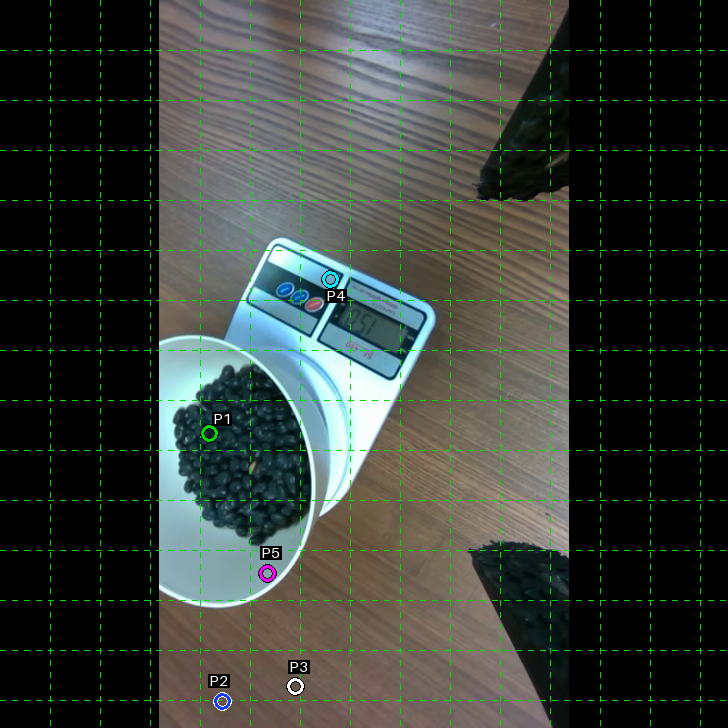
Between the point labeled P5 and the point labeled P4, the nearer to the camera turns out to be the point labeled P5.
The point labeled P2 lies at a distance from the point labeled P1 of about 27.5 cm.
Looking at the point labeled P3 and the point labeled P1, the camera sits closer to the point labeled P1.
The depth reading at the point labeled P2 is 34.7 cm.
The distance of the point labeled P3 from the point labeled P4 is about 35.5 cm.
